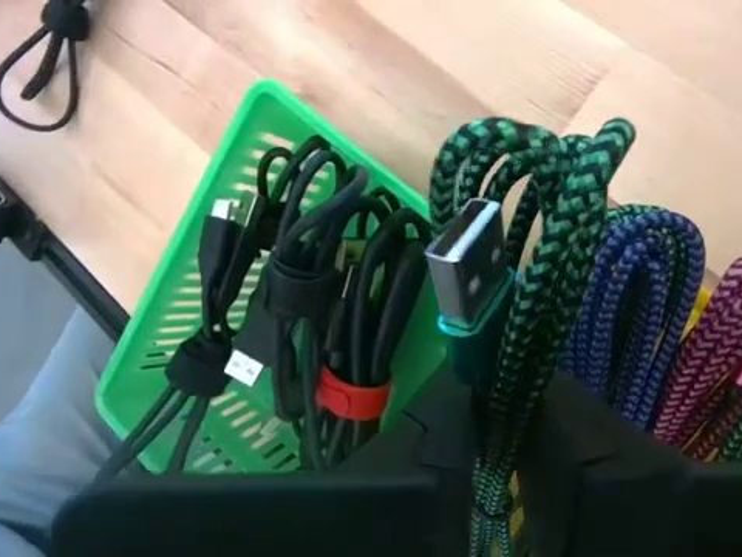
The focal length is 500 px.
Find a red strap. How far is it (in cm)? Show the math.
Location: (356, 403)
Edges: (317, 387), (385, 406)
Apparent size = sqrt((385 - 317)**2 + (406 - 387)**2) = 71 px
Actual size ~ 2.6 cm
Distance from the camera = focal length * actual size / apparent size = 500 * 2.6 / 71 = 18.3 cm
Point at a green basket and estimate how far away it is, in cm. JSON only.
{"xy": [246, 441], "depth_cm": 22.8}
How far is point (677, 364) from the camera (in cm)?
10.7
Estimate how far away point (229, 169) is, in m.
0.176
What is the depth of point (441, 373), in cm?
8.8
